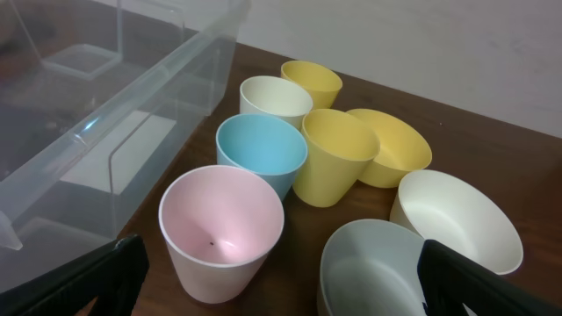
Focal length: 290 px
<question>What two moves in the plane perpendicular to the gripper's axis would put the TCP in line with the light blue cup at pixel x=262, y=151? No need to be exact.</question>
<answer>left 17 mm, then down 39 mm</answer>
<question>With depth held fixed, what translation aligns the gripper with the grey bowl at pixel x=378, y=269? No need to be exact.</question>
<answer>right 90 mm, then down 130 mm</answer>
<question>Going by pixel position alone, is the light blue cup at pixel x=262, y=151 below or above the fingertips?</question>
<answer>above</answer>
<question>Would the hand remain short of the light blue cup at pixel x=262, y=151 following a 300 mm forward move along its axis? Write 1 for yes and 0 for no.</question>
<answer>0</answer>
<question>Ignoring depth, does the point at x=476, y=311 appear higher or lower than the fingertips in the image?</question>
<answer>lower</answer>
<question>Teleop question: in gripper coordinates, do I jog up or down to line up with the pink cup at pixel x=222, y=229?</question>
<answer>down</answer>
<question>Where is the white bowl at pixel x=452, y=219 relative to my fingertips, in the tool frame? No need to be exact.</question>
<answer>right 201 mm, then down 131 mm, then forward 198 mm</answer>
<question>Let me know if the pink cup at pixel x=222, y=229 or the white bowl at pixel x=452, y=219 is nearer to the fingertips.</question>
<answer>the pink cup</answer>
